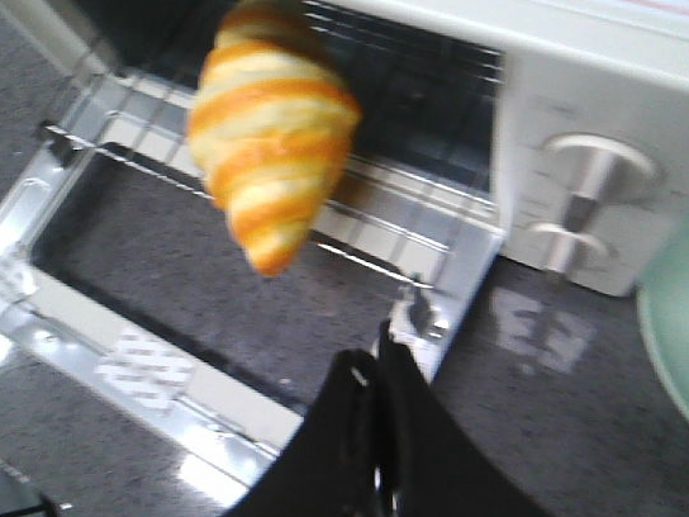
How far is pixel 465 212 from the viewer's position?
0.322 meters

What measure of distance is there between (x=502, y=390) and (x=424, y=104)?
16.8cm

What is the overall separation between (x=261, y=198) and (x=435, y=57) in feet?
0.537

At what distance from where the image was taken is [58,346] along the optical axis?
0.352m

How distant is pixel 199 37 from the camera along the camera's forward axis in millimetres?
403

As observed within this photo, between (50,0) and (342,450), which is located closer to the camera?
(342,450)

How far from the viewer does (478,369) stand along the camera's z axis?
0.336m

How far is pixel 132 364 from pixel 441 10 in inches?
9.82

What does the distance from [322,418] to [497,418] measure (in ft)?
0.847

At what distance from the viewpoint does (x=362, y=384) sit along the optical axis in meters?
0.098

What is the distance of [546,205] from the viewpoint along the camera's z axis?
0.780 ft

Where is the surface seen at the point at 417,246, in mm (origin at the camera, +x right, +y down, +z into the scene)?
(38, -6, 325)

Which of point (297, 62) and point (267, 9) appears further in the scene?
point (267, 9)

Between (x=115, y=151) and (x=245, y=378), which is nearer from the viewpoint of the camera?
(x=245, y=378)

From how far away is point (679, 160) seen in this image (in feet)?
0.583

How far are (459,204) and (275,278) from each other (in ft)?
0.396

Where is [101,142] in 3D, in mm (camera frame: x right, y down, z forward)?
(-149, -72, 387)

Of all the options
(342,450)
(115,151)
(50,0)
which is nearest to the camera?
(342,450)

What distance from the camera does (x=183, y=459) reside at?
35.1cm

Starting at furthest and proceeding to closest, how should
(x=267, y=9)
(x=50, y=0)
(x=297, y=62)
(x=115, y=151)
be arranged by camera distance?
(x=115, y=151), (x=50, y=0), (x=267, y=9), (x=297, y=62)

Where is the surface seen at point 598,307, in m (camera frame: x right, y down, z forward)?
(0.136, 0.026, 0.333)

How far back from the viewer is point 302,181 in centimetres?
27.8

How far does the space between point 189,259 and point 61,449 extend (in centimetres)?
12.7
